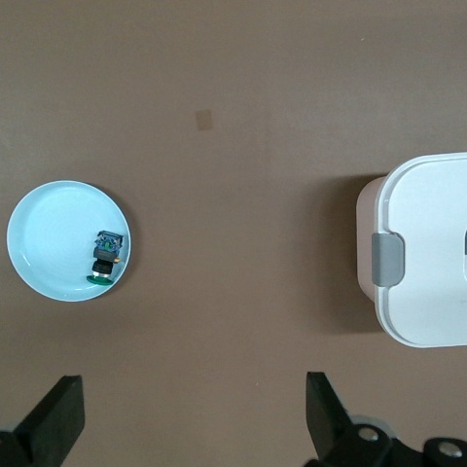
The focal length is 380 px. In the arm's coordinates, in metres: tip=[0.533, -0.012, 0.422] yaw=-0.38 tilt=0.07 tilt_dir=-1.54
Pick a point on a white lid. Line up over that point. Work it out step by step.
White lid: at (452, 209)
Spot straight below the gripper: (207, 236)
Gap right in the picture ≈ 0.294 m
Gap up in the picture ≈ 0.048 m
Picture right, in the arm's axes = (cos(yaw), sin(yaw)) = (cos(-0.38), sin(-0.38)) = (0.929, -0.371)
Picture up, in the arm's axes = (-sin(yaw), cos(yaw)) = (0.371, 0.929)
Move = gap right * picture right + gap up * picture up = 0.294 * (0.929, -0.371) + 0.048 * (0.371, 0.929) = (0.291, -0.064) m
Goal = tip + move = (0.533, -0.012) + (0.291, -0.064) = (0.824, -0.076) m
Distance to move = sqrt(0.291^2 + (-0.064)^2) = 0.298 m
Lined up before moving (within 0.02 m)? 0.298 >= 0.02, so no
